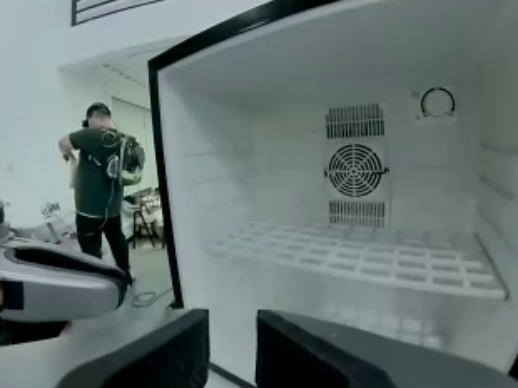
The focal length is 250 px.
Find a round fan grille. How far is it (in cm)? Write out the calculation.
Location: (353, 169)
Edge pixels: (331, 158), (379, 182)
Span in pixels = sqrt((379 - 331)**2 + (182 - 158)**2) = 54 px
Physical span ~ 8.1 cm
Distance = focal length * physical span / span in pixels = 250 * 8.1 / 54 = 37.5 cm
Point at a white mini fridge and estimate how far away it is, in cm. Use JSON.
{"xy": [390, 188], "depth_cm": 33.3}
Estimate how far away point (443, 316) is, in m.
0.290
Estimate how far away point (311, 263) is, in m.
0.264
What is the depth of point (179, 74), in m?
0.293
